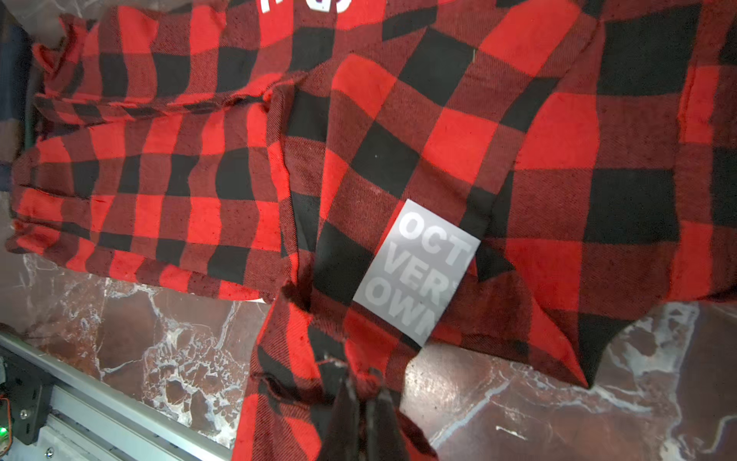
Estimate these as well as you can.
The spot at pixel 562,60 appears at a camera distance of 14.8 cm.
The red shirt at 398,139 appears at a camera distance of 17.3 cm.
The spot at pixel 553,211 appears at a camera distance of 15.2 cm.
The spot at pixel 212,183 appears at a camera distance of 22.0 cm.
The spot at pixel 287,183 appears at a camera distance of 18.1 cm.
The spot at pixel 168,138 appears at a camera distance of 25.2 cm.
